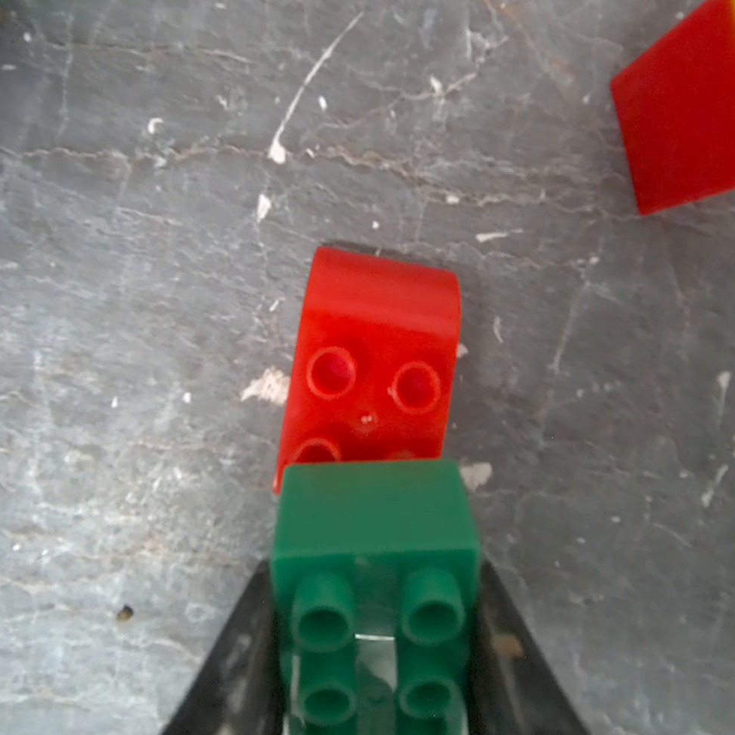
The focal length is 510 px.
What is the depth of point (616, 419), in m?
0.121
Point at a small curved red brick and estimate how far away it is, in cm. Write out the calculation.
Pixel: (372, 344)
Edge pixels: (293, 369), (451, 394)
Size in the image = √((451 - 293)² + (394 - 369)²) = 160 px
True size ≈ 3.1 cm
Distance = focal length · true size / size in the image = 510 · 3.1 / 160 = 9.9 cm
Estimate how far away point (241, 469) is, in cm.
11.5
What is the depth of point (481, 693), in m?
0.079
